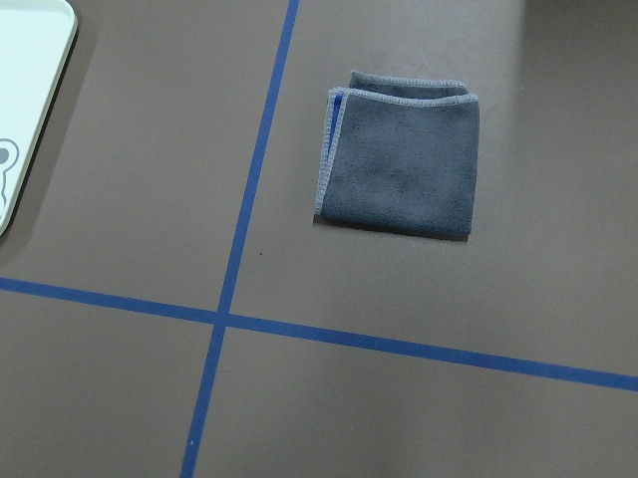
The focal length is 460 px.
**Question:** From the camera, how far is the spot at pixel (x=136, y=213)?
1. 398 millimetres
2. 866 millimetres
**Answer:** 1.

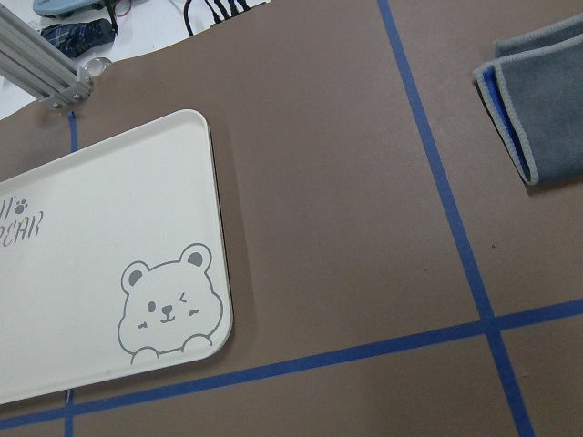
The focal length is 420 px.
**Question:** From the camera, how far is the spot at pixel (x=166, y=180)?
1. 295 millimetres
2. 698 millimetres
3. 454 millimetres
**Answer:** 3.

